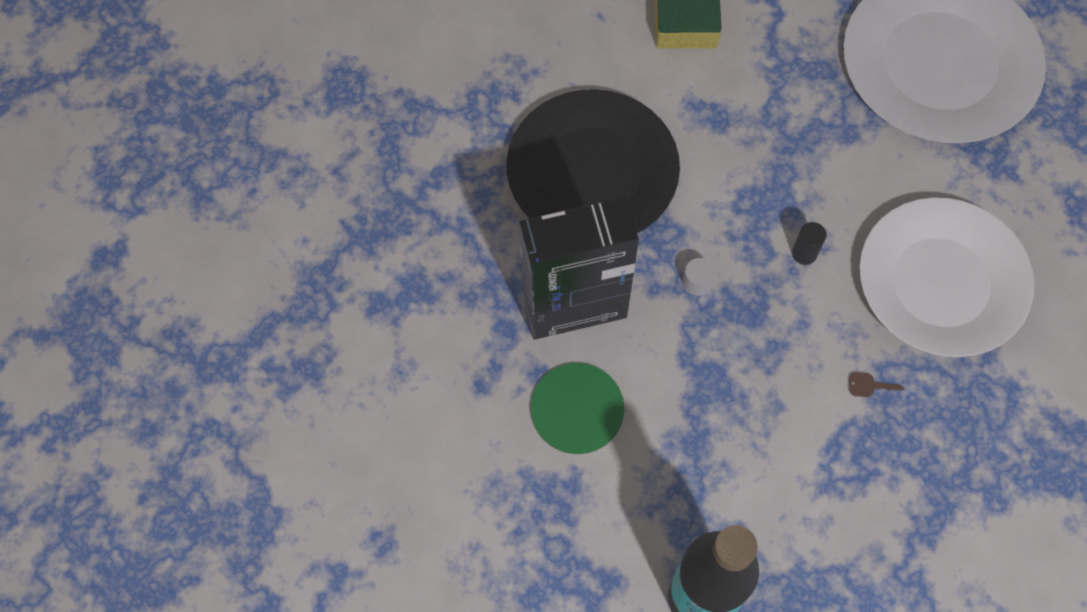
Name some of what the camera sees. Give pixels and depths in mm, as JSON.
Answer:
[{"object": "plate", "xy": [945, 65], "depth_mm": 1327}, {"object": "key", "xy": [868, 385], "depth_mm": 1201}]

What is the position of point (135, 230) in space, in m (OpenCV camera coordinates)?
(-0.402, -0.074, 1.268)

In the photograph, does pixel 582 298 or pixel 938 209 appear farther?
pixel 938 209

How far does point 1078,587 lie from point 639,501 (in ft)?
1.288

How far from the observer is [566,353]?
1.218 metres

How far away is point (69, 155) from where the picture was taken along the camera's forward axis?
129.9cm

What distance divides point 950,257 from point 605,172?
346 millimetres

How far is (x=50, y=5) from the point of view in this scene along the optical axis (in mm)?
1365

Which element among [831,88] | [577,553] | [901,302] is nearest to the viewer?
[577,553]

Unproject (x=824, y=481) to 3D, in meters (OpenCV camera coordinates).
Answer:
(0.255, 0.160, 1.171)

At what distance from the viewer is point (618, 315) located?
3.995ft

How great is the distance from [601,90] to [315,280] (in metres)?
0.346

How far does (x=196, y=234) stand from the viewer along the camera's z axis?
49.83 inches

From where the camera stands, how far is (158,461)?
1181 millimetres

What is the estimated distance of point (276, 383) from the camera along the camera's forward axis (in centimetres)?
120.8

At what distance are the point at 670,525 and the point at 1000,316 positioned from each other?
14.72 inches

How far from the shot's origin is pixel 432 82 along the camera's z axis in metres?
1.328

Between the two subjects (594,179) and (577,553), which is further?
(594,179)
